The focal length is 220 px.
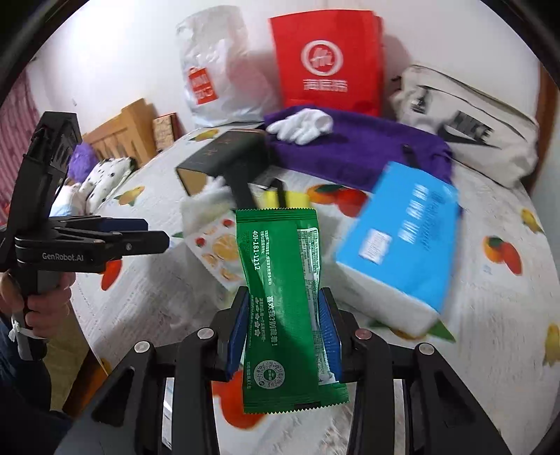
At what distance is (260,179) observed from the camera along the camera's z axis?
12.18 inches

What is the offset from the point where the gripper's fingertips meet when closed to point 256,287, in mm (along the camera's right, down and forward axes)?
(-17, -9, -11)

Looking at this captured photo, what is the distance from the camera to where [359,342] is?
0.071 m

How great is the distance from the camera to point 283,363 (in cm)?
9.5

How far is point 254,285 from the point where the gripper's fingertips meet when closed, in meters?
0.023

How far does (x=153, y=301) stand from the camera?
19.6 centimetres

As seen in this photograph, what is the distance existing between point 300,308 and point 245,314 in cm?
3.0

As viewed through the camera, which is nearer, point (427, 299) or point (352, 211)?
point (427, 299)

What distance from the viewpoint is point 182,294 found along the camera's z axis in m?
0.199

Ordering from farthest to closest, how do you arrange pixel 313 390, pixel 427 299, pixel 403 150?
pixel 403 150 → pixel 427 299 → pixel 313 390

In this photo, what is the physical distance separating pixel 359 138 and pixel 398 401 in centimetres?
40.4

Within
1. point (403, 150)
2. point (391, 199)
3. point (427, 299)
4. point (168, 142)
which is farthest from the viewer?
point (168, 142)

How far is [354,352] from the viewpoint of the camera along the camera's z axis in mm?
70

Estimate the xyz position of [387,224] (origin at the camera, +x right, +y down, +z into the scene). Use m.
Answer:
(0.079, -0.011, 0.153)

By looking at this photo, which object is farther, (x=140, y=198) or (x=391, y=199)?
(x=140, y=198)

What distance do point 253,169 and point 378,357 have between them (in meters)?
0.285

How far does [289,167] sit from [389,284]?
244 mm

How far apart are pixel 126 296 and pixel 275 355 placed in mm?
215

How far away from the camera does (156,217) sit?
0.291 meters

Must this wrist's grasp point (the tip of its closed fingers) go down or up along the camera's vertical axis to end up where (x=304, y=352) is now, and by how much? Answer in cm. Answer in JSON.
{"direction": "down", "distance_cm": 2.2}

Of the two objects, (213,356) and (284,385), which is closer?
(213,356)

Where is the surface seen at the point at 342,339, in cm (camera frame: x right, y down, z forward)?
(2.2, 3.9, 7.4)

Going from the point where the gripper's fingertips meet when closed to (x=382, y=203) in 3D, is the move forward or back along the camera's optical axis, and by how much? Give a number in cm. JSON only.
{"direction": "forward", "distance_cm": 4.1}

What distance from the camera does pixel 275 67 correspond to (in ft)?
1.546

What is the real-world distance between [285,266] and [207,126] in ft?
1.830

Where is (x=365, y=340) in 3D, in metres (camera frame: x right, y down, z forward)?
(0.031, 0.039, 0.071)

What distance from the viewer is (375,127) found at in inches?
14.48
